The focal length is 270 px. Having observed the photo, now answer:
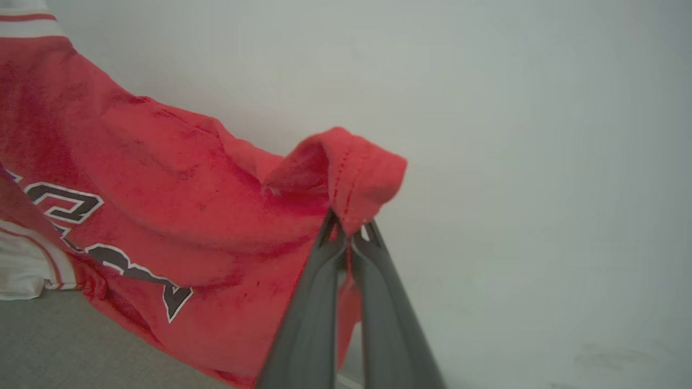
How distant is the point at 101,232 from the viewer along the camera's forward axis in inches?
9.34

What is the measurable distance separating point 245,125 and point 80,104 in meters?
0.138

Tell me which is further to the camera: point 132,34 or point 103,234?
point 132,34

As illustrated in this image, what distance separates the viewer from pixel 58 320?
0.233 m

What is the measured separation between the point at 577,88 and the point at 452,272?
22.0 cm

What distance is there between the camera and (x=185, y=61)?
27.3 cm

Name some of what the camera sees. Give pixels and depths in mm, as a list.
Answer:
- garment [161, 200]: 208 mm
- pale plain wall [540, 161]: 229 mm

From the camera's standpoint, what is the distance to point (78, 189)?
22.6 centimetres

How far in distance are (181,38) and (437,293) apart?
41.5cm

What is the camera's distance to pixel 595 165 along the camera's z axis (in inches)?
8.59

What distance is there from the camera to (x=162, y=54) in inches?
10.88

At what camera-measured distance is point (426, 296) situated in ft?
1.146

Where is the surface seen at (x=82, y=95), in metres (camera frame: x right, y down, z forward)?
(-0.221, -0.080, 0.213)

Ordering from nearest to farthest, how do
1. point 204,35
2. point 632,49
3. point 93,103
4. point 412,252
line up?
point 632,49
point 93,103
point 204,35
point 412,252

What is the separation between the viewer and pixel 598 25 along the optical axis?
0.174 m

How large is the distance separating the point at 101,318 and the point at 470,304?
0.414 metres

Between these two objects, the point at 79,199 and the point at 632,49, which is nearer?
the point at 632,49

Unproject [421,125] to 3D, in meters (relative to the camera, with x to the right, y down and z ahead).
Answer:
(0.071, -0.059, 0.242)
